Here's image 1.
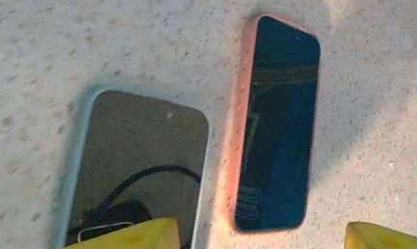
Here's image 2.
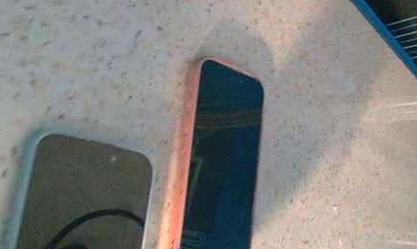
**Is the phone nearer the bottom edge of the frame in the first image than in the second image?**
no

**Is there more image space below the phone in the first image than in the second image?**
yes

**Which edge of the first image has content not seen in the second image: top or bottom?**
bottom

